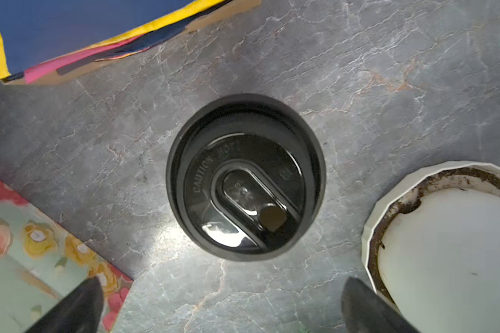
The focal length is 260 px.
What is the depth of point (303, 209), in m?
0.13
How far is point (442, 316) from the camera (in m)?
0.17
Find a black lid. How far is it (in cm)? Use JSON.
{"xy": [246, 178], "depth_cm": 13.1}
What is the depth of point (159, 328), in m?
0.31
